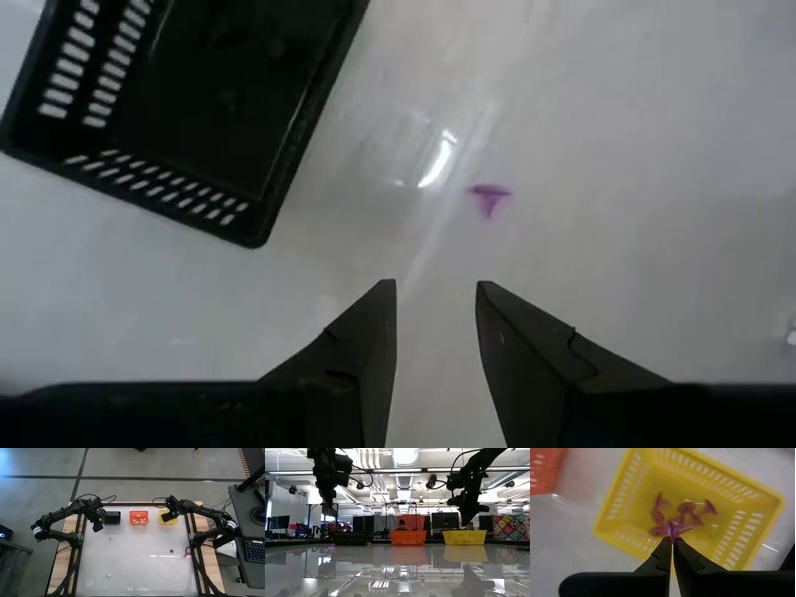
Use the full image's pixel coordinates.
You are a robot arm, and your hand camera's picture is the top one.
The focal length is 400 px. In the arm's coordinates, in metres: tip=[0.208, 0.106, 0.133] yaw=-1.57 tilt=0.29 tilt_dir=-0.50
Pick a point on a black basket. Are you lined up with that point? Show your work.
Black basket: at (74, 106)
Where the gripper would land: (387, 237)
Offset right in the picture ≈ -0.148 m
Offset up in the picture ≈ 0.069 m
Picture right, in the arm's axes = (cos(yaw), sin(yaw)) = (cos(-1.57), sin(-1.57)) = (0.001, -1.000)
Picture up, in the arm's axes = (-sin(yaw), cos(yaw)) = (1.000, 0.001)
Move = offset right · picture right + offset up · picture up = -0.148 · (0.001, -1.000) + 0.069 · (1.000, 0.001) = (0.069, 0.148) m
Target = tip + move = (0.208, 0.106) + (0.069, 0.148) = (0.277, 0.254) m
Length of the move = √(0.069² + 0.148²) = 0.163 m
Lined up (within 0.02 m)? 0.163 ≥ 0.02, so no
